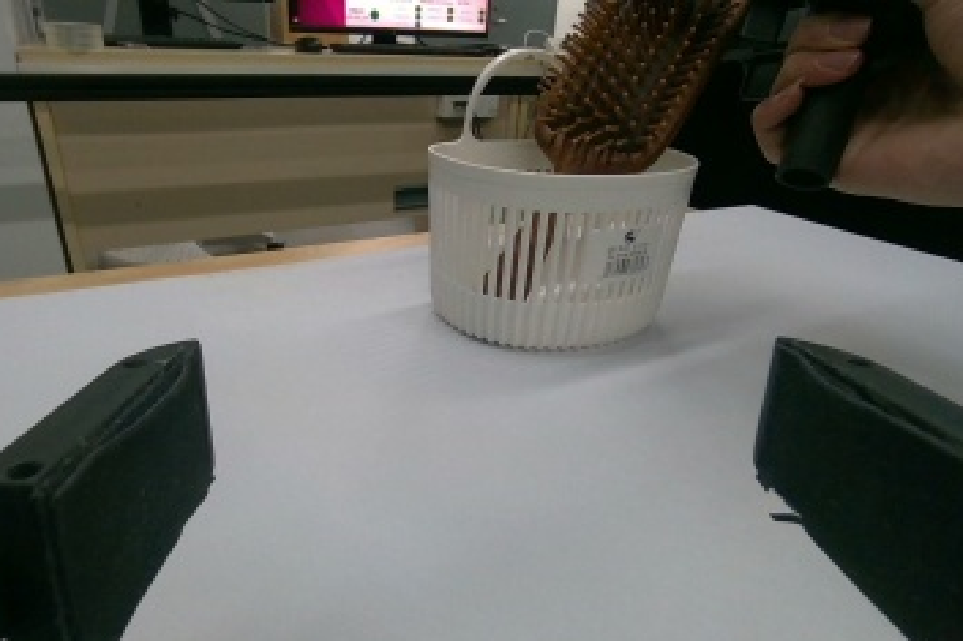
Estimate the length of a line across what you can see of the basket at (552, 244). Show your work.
Actual span ≈ 14.6 cm
Edge pixels: (428, 173), (676, 240)
Apparent span = √((676 - 428)² + (240 - 173)²) = 257 px
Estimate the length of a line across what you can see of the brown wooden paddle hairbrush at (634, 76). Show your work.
Actual span ≈ 8.3 cm
Edge pixels: (566, 38), (690, 107)
Apparent span = √((690 - 566)² + (107 - 38)²) = 142 px
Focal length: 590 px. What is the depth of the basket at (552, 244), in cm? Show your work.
Depth = focal length × actual span / apparent span = 590 × 14.6 / 257 = 33.5 cm
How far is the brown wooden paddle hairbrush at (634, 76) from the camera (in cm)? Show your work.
Depth = focal length × actual span / apparent span = 590 × 8.3 / 142 = 34.5 cm
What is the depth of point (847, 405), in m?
0.08
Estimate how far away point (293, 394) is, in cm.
29.5
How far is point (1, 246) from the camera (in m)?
1.22
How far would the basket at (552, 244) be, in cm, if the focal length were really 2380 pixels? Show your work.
Depth = focal length × actual span / apparent span = 2380 × 14.6 / 257 = 135.2 cm
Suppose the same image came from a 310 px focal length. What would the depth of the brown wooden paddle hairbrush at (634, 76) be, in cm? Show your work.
Depth = focal length × actual span / apparent span = 310 × 8.3 / 142 = 18.1 cm
